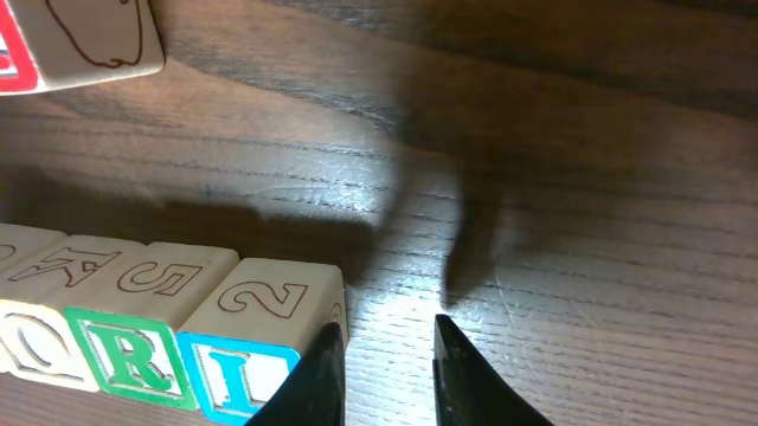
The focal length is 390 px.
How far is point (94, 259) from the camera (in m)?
0.106
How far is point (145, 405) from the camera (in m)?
0.159
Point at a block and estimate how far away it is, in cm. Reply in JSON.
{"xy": [249, 331], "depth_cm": 8.2}
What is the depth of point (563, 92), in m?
0.074
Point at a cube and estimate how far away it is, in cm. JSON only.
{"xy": [124, 314], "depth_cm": 8.6}
